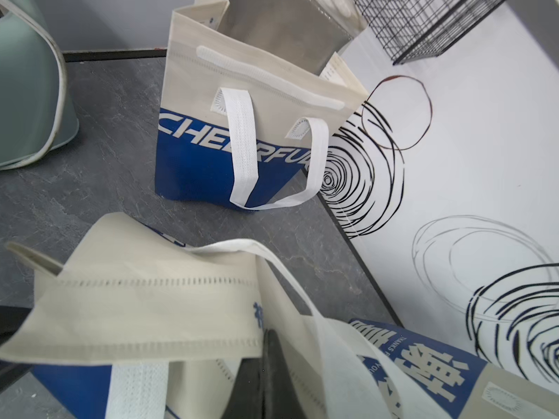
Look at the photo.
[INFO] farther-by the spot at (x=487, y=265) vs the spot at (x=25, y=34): 9.4in
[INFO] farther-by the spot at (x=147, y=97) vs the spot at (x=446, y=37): 4.2in
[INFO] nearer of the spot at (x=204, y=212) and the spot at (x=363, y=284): the spot at (x=204, y=212)
